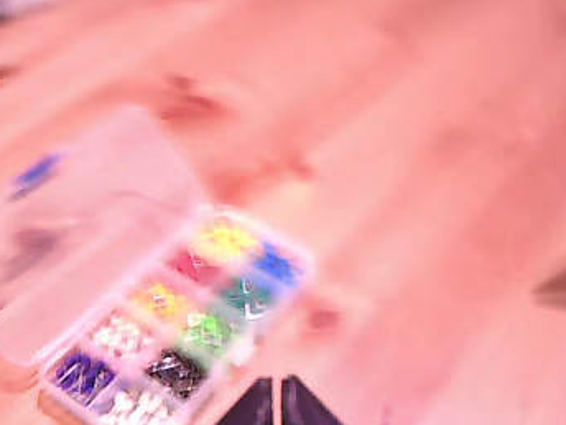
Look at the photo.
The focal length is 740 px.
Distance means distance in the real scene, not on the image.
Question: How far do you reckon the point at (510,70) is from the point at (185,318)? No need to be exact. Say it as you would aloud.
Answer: twenty-seven centimetres

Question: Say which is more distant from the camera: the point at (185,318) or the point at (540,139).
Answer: the point at (540,139)

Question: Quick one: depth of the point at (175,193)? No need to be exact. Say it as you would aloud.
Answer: thirty-nine centimetres

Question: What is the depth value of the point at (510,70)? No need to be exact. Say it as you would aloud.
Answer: forty-seven centimetres

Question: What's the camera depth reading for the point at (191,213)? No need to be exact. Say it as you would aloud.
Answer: thirty-seven centimetres

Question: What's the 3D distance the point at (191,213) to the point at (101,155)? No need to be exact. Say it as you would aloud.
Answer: seven centimetres

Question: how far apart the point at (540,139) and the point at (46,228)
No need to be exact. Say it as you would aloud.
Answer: twenty-seven centimetres

